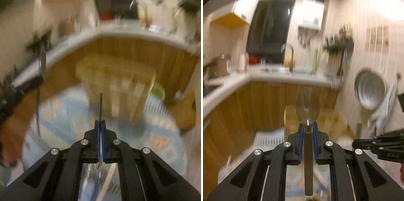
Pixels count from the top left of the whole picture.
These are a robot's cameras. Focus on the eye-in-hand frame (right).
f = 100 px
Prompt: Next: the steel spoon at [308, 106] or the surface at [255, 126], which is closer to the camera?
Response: steel spoon at [308, 106]

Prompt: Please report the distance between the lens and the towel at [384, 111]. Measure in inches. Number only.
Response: 15.2

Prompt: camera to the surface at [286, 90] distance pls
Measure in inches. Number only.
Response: 39.7

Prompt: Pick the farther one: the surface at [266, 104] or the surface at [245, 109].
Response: surface at [266, 104]

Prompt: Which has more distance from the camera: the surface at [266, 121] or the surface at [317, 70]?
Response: surface at [317, 70]

